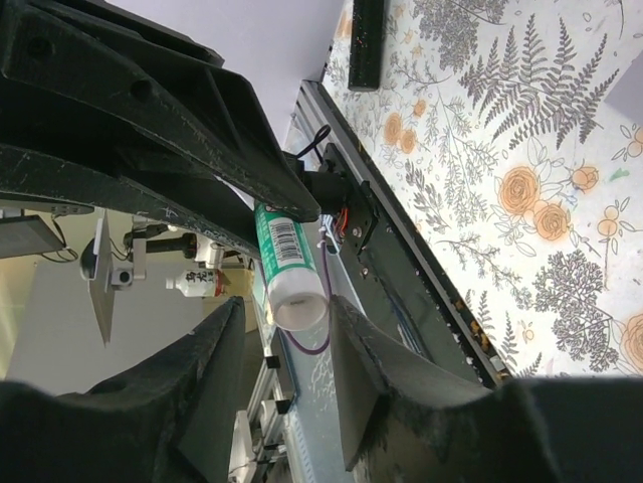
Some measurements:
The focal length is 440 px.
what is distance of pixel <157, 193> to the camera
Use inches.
6.7 in.
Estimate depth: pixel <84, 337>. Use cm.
225.9 cm.
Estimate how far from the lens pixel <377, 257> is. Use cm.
56.9 cm.
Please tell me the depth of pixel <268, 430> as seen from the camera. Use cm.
93.5 cm.
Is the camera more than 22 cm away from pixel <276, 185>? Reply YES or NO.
NO.
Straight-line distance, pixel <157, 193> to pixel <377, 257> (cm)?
42.4 cm.
